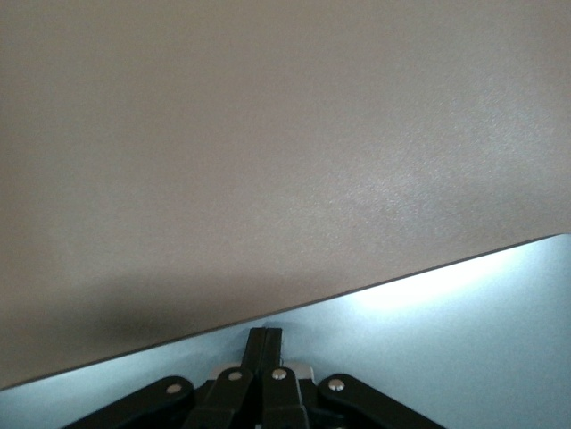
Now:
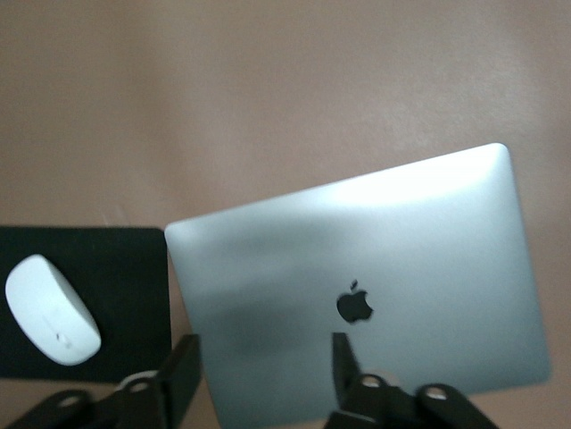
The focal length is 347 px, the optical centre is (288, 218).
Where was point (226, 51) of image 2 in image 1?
[126, 90]
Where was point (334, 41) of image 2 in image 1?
[297, 79]
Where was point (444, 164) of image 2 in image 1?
[483, 267]
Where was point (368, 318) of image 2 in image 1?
out of view
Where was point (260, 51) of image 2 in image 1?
[182, 91]
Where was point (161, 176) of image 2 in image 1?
out of view
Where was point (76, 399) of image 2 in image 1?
on the gripper
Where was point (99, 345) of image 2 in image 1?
out of view
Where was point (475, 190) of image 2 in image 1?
[538, 310]
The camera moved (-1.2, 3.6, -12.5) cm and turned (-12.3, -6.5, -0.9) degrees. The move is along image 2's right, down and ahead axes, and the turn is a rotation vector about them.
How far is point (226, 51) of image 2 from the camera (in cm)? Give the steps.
Match in image 1: (126, 90)
Lens distortion: small
Corrected for the turn = (126, 90) rotated by (12.3, 6.5, 0.9) degrees = (160, 3)
Shift in x = 160 - 226 = -66 px
Pixels from centre = 160 - 288 = -128 px
Depth = (focal length × move right - pixels from centre × move ahead) / shift = (347 × (-1.2) - (-128) × (-12.5)) / (-66) = (-416.4 - 1600) / (-66) = -2016.4 / (-66) = 30.6 cm
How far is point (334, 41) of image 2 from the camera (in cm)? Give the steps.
Match in image 1: (297, 79)
Lens distortion: small
Corrected for the turn = (297, 79) rotated by (12.3, 6.5, 0.9) degrees = (344, -19)
Shift in y = -19 - 41 = -60 px
Pixels from centre = -19 - 218 = -237 px
Depth = (focal length × move down - pixels from centre × move ahead) / shift = (347 × 3.6 - (-237) × (-12.5)) / (-60) = (1249.2 - 2962.5) / (-60) = -1713.3 / (-60) = 28.6 cm
